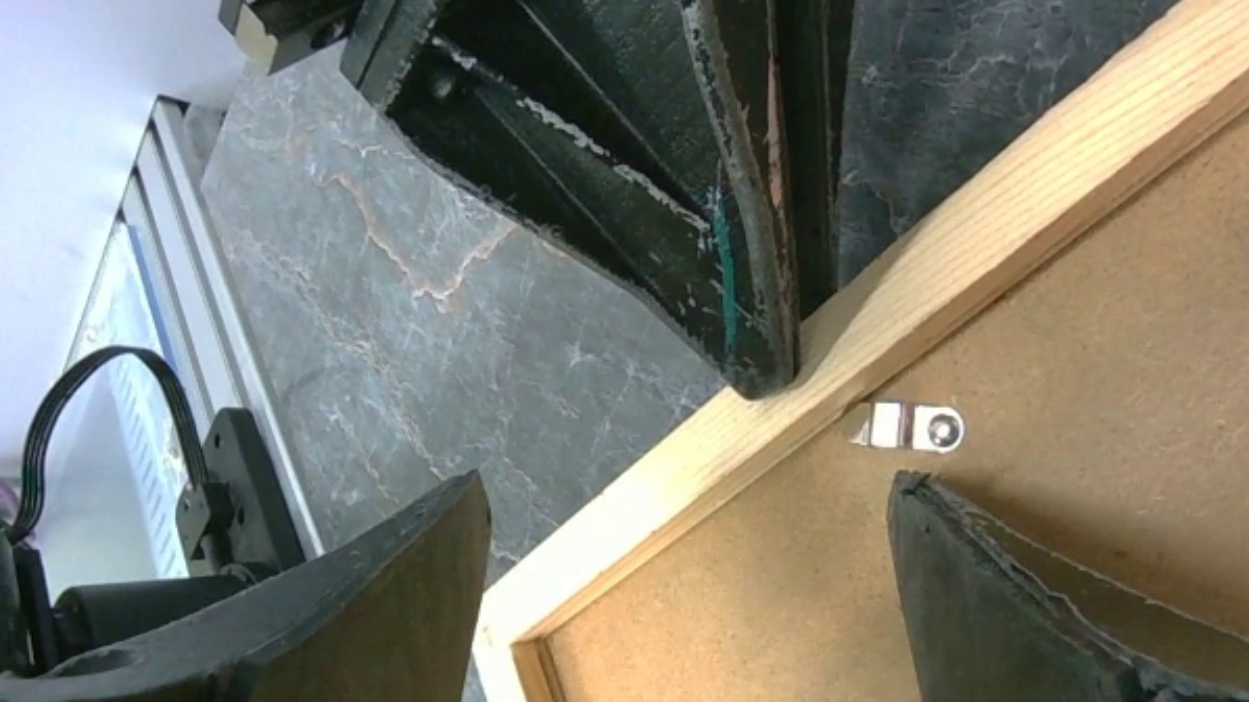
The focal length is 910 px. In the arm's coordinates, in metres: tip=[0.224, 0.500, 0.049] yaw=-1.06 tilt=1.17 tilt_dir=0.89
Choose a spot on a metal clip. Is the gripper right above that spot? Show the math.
Metal clip: pixel (888, 425)
Going straight down, the gripper lands at: (787, 497)
Gap right in the image ≈ 0.024 m
Gap up in the image ≈ 0.012 m
Image right, in the arm's axes = (cos(yaw), sin(yaw)) = (cos(-1.06), sin(-1.06)) = (0.489, -0.872)
Image up, in the arm's axes = (-sin(yaw), cos(yaw)) = (0.872, 0.489)
Move = gap right × image right + gap up × image up = 0.024 × (0.489, -0.872) + 0.012 × (0.872, 0.489) = (0.022, -0.015) m
New position = tip + move = (0.224, 0.500) + (0.022, -0.015) = (0.246, 0.485) m
Distance to move = √(0.022² + (-0.015)²) = 0.027 m
Lined up (within 0.02 m)? 0.027 ≥ 0.02, so no
